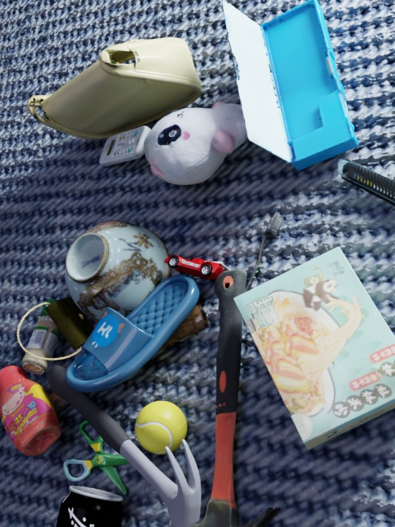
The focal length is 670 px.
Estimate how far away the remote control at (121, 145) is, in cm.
103.2
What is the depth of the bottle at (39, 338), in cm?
98.6
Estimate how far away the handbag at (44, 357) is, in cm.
90.2
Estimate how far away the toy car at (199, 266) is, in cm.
90.9
